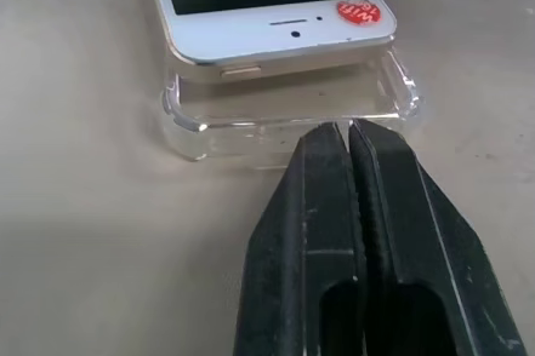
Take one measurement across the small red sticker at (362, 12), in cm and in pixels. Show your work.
Actual span ≈ 1.1 cm
Edge pixels: (339, 12), (380, 12)
Span in the image = 380 - 339 = 41 px
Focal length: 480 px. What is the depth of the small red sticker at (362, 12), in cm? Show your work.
Depth = focal length * actual span / span in the image = 480 * 1.1 / 41 = 12.9 cm
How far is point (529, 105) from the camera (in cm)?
12.6
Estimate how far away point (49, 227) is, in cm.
8.8
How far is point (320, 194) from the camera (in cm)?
7.0
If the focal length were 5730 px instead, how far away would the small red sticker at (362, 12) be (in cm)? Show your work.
Depth = focal length * actual span / span in the image = 5730 * 1.1 / 41 = 153.7 cm
